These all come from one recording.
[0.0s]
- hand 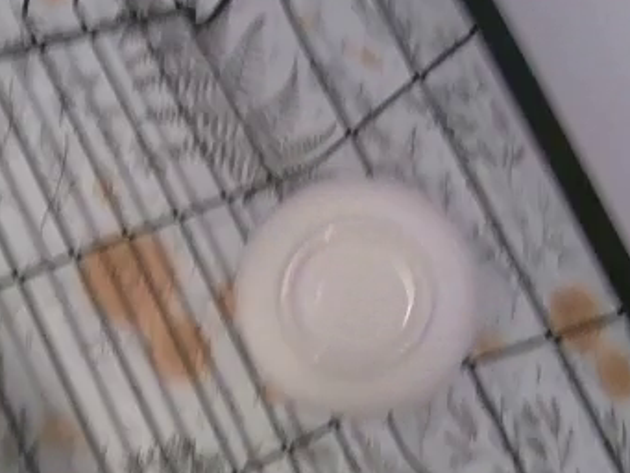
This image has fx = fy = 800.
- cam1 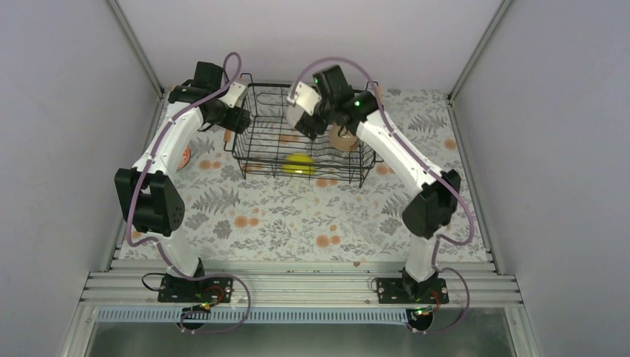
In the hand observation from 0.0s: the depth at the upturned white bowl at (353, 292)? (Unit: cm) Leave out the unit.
31.8
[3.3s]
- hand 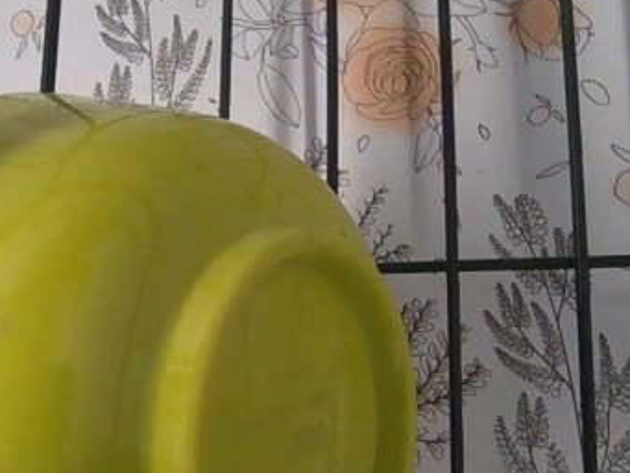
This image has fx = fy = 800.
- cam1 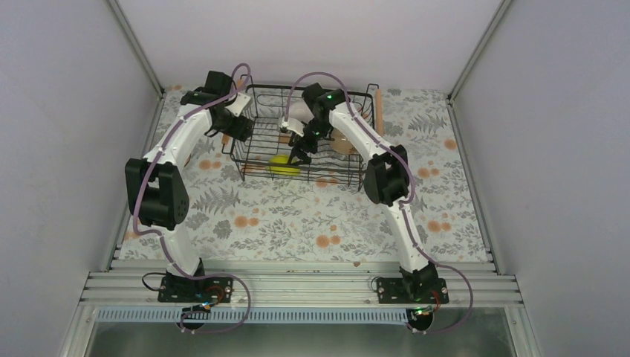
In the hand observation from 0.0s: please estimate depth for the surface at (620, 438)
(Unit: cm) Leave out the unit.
46.7
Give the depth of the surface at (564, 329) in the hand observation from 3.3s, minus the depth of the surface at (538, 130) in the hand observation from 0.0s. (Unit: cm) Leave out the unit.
-10.6
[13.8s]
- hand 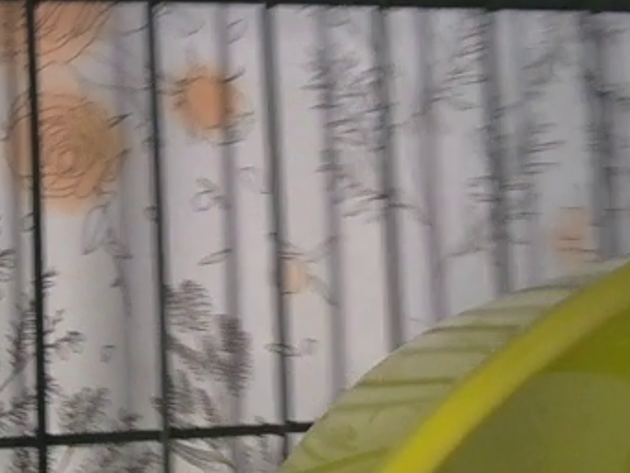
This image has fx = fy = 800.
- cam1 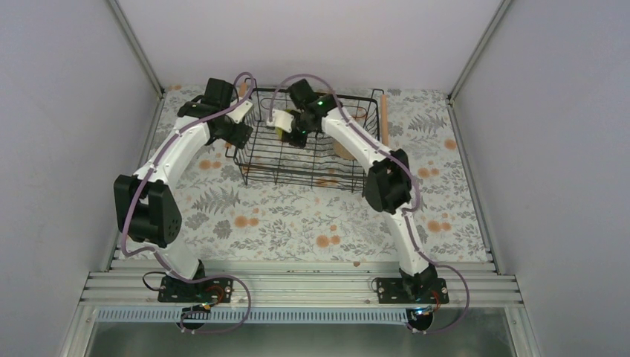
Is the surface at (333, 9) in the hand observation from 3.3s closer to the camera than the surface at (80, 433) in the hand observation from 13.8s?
nope
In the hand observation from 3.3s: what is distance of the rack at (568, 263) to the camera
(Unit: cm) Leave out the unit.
19.7
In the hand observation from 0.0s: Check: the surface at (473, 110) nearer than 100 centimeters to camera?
yep
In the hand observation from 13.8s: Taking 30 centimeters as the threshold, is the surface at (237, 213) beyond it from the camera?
nope
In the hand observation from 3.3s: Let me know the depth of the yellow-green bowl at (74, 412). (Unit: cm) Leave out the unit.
8.3
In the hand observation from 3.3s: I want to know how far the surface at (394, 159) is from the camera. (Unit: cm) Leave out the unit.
21.1
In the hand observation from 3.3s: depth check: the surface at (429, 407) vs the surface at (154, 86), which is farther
surface at (154, 86)
